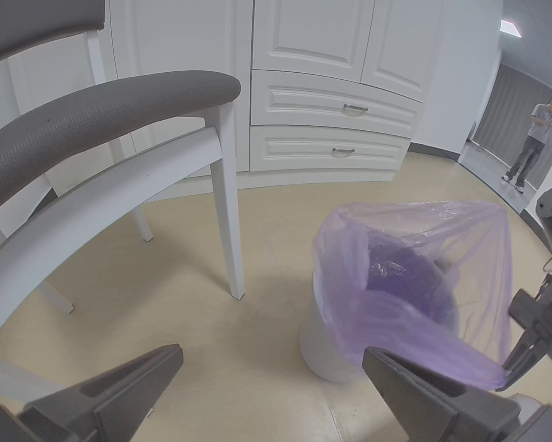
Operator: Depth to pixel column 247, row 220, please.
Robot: That's 0.694 m.
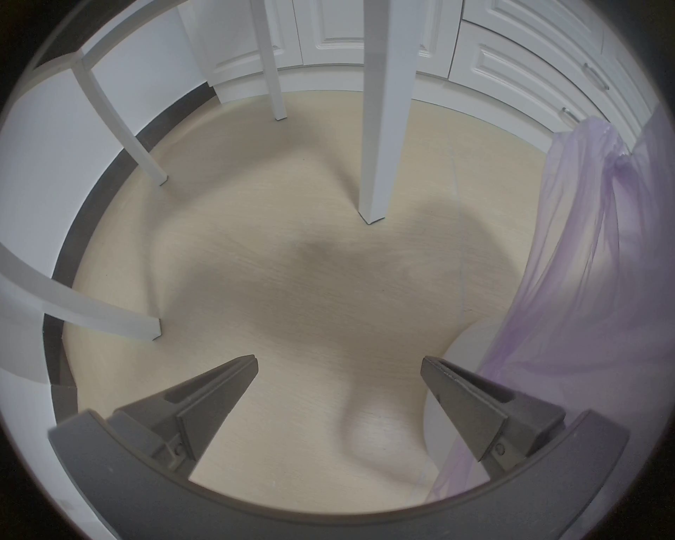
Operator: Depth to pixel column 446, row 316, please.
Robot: That's 0.170 m.
